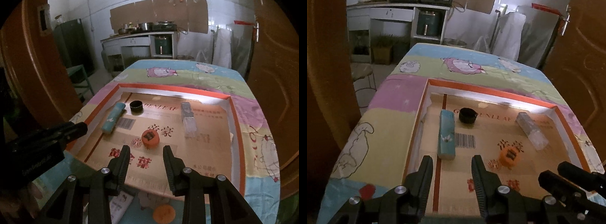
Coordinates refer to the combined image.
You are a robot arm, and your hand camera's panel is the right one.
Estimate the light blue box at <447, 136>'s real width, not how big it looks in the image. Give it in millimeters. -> Something like 22mm.
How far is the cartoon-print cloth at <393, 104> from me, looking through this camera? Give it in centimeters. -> 26.3cm, roughly.
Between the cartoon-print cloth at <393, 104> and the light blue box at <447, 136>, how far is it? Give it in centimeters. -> That's roughly 11.8cm.
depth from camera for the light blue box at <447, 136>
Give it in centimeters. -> Estimated at 21.7cm.
